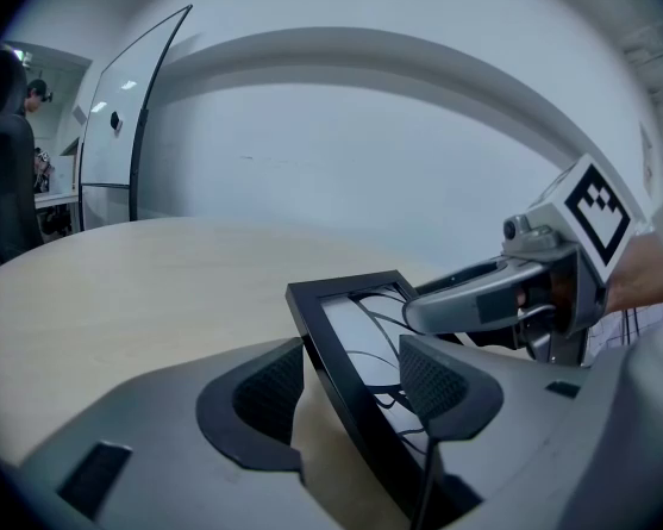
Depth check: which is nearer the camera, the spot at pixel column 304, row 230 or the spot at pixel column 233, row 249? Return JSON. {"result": "spot at pixel column 233, row 249"}
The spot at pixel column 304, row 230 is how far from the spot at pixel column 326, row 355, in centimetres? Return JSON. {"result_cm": 50.1}
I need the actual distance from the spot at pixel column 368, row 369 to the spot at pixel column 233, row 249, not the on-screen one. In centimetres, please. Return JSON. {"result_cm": 33.2}
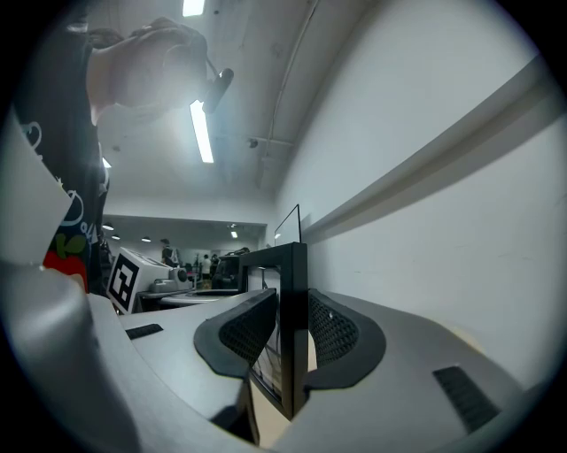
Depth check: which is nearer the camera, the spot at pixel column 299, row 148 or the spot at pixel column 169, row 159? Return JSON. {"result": "spot at pixel column 299, row 148"}
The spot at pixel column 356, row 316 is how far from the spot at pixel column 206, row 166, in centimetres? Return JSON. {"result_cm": 323.2}
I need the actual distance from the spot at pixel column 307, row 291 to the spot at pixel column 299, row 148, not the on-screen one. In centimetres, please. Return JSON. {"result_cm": 204.3}
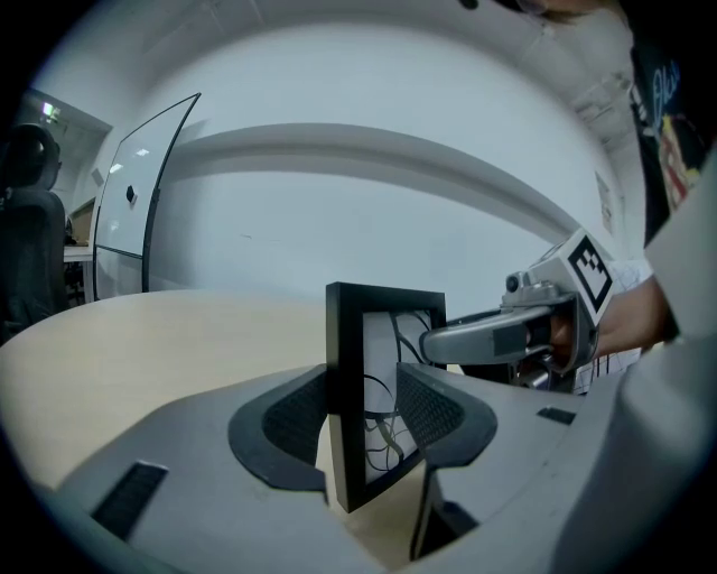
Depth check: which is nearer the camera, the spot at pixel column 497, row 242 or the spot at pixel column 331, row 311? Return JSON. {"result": "spot at pixel column 331, row 311"}
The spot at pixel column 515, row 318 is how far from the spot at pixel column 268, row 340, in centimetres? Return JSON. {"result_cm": 38.3}
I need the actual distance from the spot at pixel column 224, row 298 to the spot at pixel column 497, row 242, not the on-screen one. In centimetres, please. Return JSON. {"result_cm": 119.6}
